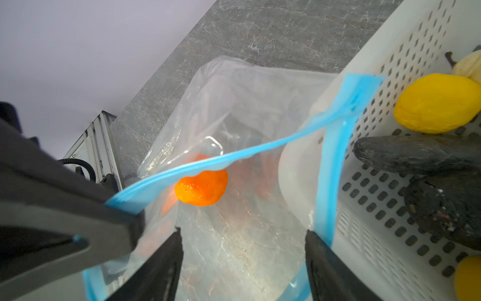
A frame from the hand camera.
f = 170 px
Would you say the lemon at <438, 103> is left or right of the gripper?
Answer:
Right
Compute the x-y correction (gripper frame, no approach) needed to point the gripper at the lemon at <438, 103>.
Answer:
Right 17.3 centimeters, up 5.1 centimeters
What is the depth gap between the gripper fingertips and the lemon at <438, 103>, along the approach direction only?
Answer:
8.3 centimeters
